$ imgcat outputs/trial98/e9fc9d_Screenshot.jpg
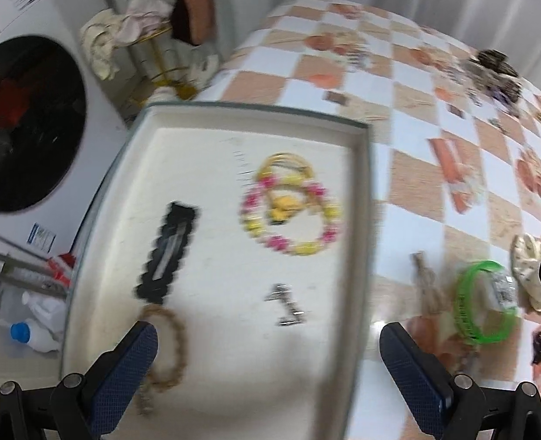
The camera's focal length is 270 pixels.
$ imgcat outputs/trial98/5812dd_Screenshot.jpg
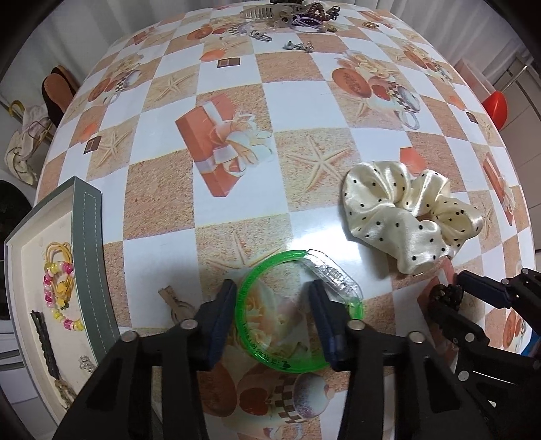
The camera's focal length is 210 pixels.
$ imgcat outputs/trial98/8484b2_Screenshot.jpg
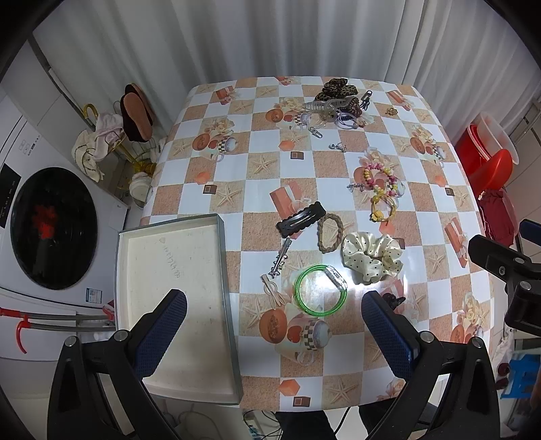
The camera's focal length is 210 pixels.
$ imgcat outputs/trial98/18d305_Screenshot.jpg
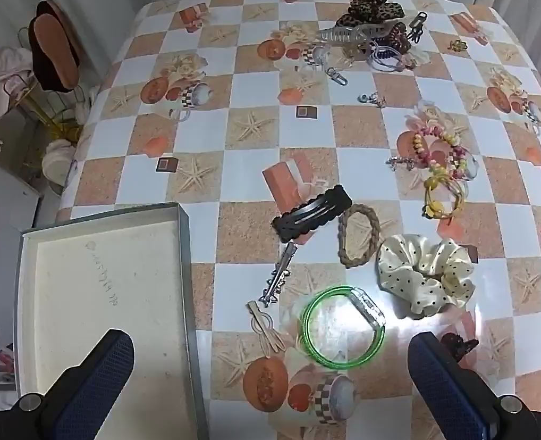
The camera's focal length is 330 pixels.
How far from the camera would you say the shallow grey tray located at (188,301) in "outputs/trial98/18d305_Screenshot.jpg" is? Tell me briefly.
I'd estimate 29.2 cm.
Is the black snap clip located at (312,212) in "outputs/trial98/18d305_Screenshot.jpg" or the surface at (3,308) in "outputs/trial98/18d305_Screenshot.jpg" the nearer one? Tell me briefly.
Closer: the black snap clip located at (312,212) in "outputs/trial98/18d305_Screenshot.jpg"
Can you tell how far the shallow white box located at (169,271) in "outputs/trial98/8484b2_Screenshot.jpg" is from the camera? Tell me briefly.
Somewhere near 32.1 cm.
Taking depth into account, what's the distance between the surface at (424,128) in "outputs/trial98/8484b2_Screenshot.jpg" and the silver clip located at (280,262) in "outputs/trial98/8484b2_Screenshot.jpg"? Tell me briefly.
I get 52.0 cm.
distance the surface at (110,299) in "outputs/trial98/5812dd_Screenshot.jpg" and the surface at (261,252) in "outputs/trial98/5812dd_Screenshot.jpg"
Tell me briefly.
I'd say 12.9 cm.
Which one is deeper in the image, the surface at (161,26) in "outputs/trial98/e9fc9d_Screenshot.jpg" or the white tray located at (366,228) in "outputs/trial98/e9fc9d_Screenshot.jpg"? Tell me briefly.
The surface at (161,26) in "outputs/trial98/e9fc9d_Screenshot.jpg", I'd say.
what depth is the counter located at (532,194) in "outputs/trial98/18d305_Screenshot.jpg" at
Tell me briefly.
It's about 32.9 cm away.
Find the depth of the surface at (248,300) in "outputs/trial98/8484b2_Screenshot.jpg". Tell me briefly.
Around 30.6 cm.
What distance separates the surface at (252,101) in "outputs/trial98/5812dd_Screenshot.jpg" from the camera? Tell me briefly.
Roughly 16.0 cm.
